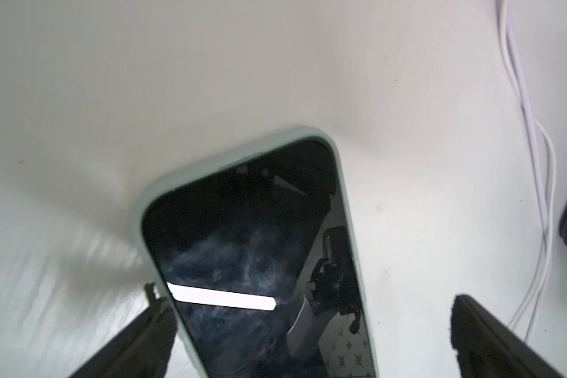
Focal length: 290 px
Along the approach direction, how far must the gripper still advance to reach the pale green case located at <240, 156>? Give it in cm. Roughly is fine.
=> ~3 cm
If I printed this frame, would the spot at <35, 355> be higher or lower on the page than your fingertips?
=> lower
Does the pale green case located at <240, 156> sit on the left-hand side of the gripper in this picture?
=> yes
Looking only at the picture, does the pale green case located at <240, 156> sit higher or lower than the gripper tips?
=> higher
